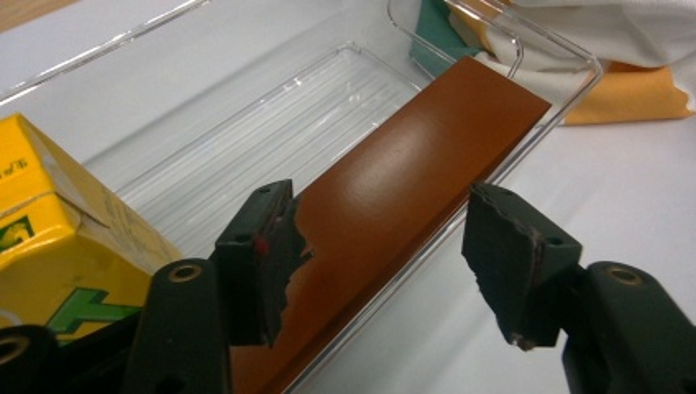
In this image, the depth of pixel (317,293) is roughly 12.0 centimeters.
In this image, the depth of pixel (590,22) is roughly 18.8 centimeters.
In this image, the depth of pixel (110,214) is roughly 10.6 centimeters.
